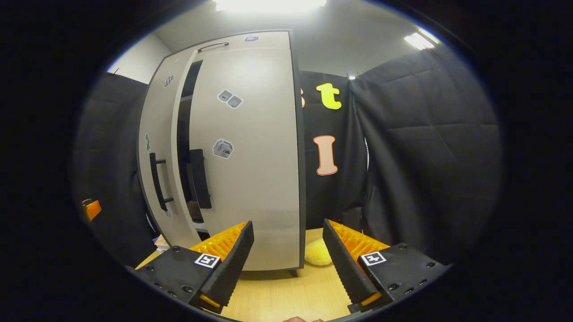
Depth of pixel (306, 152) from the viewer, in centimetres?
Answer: About 91.7 cm.
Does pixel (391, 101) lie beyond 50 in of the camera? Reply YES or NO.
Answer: NO.
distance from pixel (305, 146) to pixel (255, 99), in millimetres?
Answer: About 670 mm.
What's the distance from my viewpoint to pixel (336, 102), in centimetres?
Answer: About 97.7 cm.
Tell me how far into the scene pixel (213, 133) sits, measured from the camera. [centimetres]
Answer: About 25.6 cm.
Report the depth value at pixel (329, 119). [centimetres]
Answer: About 96.0 cm.
